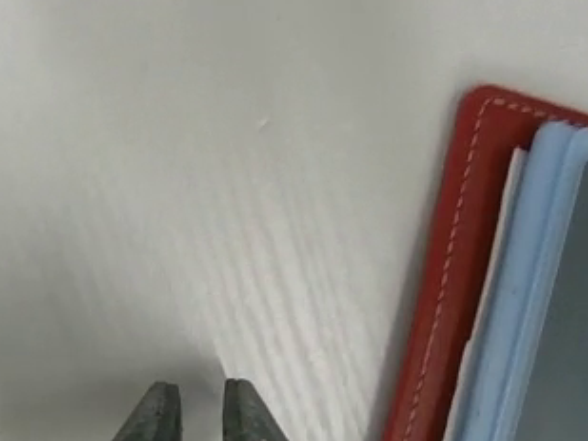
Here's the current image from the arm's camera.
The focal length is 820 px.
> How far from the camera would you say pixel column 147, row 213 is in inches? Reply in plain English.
Somewhere near 5.8 in.
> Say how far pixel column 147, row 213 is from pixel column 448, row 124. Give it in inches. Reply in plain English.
My estimate is 2.4 in.
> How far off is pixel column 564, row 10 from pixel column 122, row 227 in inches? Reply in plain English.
approx 3.8 in
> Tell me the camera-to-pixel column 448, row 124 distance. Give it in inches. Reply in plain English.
Estimated at 6.5 in.
